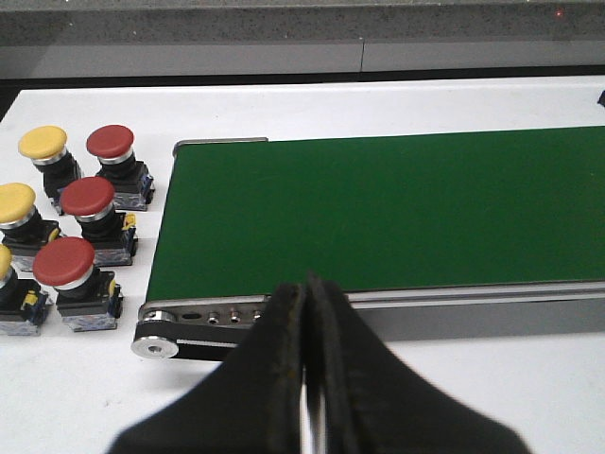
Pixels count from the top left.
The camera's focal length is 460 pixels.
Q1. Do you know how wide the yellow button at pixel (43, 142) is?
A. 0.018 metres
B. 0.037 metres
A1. B

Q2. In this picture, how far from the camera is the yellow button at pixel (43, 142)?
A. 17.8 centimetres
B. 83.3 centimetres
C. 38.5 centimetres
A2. C

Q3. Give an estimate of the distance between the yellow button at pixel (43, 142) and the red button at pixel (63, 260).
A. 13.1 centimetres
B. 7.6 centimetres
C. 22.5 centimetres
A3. A

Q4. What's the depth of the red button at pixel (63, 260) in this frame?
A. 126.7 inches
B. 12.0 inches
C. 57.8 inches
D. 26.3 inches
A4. B

